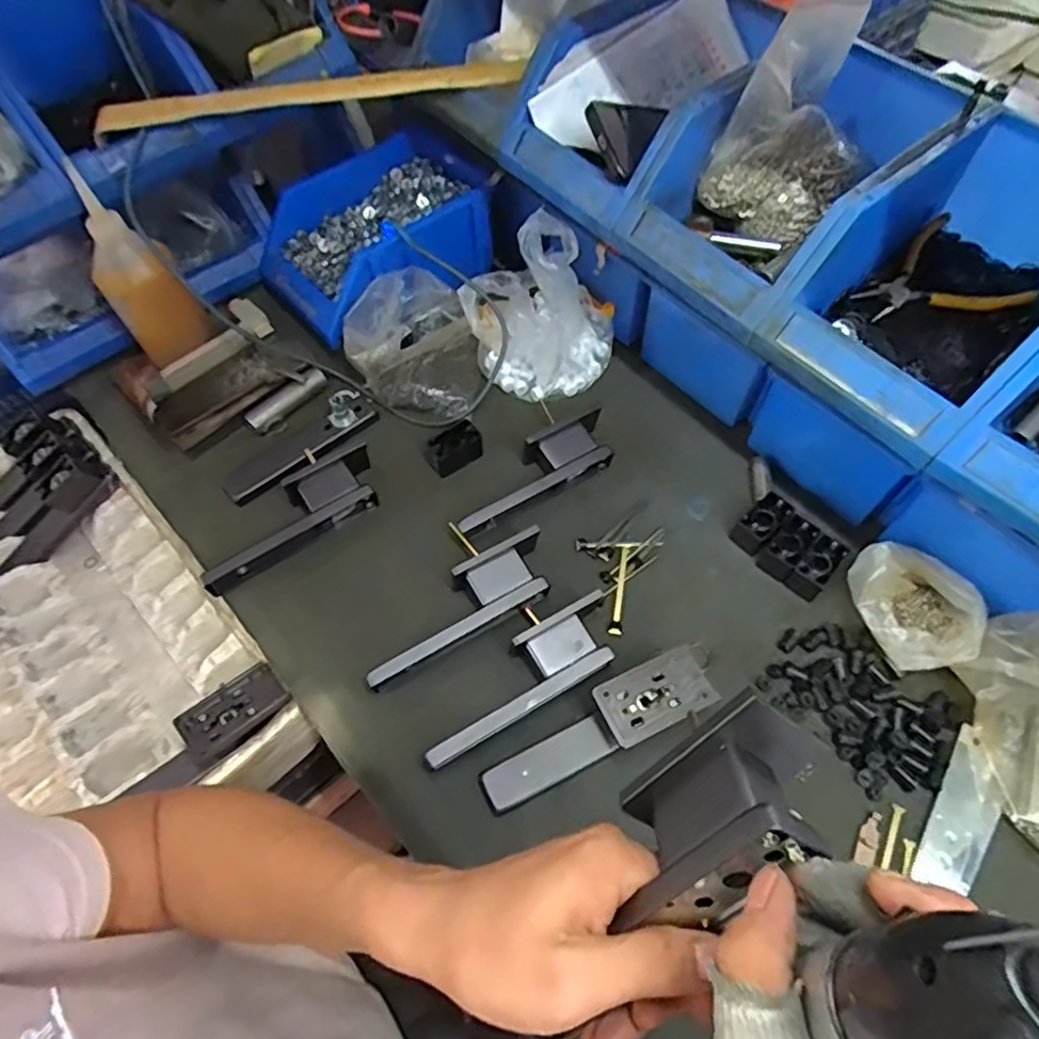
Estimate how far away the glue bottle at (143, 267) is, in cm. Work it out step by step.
Endpoints: (64, 159), (195, 349)
True span ≈ 22.4 cm
Apparent span = sqrt((195 - 64)^2 + (349 - 159)^2) = 231 px
Focal length ≈ 640 px
Depth = focal length * true span / apparent span = 640 * 22.4 / 231 = 62.1 cm
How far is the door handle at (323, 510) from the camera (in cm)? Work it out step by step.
Endpoints: (201, 580), (368, 484)
True span ≈ 17.9 cm
Apparent span = sqrt((368 - 201)^2 + (580 - 484)^2) = 193 px
Depth = focal length * true span / apparent span = 640 * 17.9 / 193 = 59.4 cm
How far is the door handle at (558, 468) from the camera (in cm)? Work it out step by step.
Endpoints: (456, 527), (610, 448)
True span ≈ 16.8 cm
Apparent span = sqrt((610 - 456)^2 + (527 - 448)^2) = 173 px
Depth = focal length * true span / apparent span = 640 * 16.8 / 173 = 62.2 cm
